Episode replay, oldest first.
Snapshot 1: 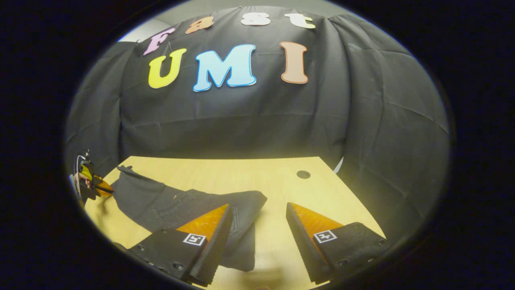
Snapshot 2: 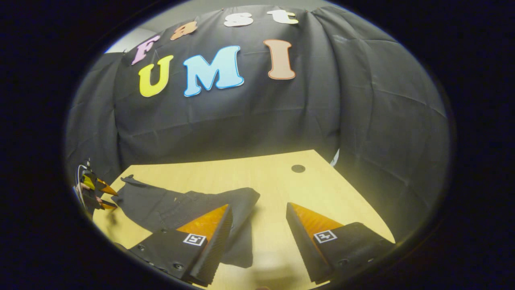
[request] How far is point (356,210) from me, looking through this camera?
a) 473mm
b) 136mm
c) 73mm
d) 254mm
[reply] d)
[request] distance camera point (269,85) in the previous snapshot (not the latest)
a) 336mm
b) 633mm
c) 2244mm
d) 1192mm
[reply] b)
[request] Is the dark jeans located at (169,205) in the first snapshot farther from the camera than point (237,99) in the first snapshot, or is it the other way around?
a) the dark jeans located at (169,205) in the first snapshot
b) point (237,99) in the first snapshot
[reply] b)
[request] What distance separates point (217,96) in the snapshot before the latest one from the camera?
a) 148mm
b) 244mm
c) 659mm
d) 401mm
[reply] c)
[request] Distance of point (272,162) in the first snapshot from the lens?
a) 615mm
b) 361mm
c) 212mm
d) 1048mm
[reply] a)
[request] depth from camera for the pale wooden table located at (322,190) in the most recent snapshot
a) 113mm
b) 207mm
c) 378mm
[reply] c)
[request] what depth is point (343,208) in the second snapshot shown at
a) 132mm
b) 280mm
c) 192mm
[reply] b)
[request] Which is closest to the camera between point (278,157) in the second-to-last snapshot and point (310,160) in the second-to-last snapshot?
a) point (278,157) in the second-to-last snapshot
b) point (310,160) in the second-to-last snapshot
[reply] b)
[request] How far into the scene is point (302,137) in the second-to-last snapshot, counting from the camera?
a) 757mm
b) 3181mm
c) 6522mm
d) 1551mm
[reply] a)
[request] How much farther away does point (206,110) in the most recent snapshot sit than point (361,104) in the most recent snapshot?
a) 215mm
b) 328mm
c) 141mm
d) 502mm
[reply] a)
